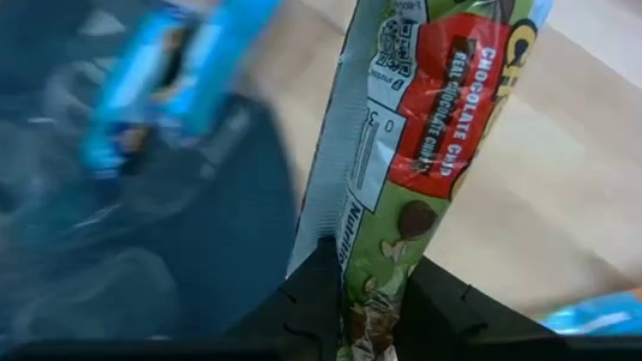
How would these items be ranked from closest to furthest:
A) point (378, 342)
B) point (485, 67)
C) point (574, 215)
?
point (485, 67), point (378, 342), point (574, 215)

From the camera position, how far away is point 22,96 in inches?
12.36

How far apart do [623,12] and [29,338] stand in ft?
1.557

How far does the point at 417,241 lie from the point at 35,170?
1.112 feet

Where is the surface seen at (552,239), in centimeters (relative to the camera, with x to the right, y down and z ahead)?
(13.8, 3.5, 22.7)

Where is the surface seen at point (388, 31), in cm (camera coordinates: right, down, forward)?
(1.2, -2.7, 7.0)

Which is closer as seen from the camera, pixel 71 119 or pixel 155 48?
pixel 155 48

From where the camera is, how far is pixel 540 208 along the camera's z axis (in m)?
0.229

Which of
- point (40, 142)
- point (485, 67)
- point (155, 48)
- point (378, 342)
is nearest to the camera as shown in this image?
point (485, 67)

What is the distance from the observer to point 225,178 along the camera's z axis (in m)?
0.274

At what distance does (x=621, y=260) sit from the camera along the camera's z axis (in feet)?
0.716

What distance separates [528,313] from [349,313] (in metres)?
0.196

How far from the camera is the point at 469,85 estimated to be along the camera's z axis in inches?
2.46

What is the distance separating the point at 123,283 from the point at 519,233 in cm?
27.9

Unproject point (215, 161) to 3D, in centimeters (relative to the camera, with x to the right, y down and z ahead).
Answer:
(-7.3, -1.3, 27.4)

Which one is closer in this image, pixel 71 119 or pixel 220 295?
pixel 220 295

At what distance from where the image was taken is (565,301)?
8.86 inches

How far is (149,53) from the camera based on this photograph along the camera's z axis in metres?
0.259

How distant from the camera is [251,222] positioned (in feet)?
0.882

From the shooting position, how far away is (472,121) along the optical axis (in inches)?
2.55

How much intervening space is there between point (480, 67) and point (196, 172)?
244 millimetres

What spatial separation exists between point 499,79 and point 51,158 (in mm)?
341

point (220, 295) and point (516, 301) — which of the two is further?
point (220, 295)
